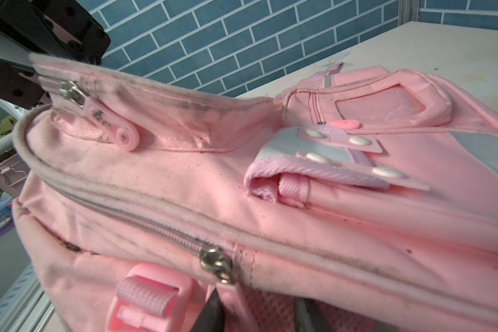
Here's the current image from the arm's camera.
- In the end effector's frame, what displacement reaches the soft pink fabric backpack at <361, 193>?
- 4.8 centimeters to the right, 4.0 centimeters up and 1.8 centimeters forward
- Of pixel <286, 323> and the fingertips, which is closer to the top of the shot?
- the fingertips
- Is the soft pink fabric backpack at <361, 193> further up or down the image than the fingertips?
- up
